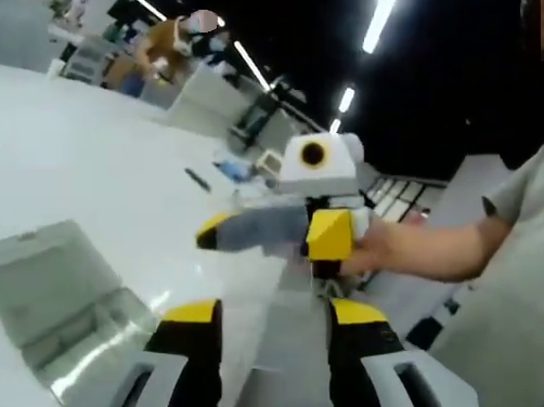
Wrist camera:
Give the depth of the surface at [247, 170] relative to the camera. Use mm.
Somewhere near 1245 mm.
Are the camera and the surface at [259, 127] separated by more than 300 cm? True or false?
false
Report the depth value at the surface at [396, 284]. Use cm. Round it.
210 cm, roughly.
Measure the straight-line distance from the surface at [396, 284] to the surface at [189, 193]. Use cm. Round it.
Estimated: 233 cm.
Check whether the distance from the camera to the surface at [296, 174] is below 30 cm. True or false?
true
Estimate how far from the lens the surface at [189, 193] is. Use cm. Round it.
It's roughly 63 cm from the lens.
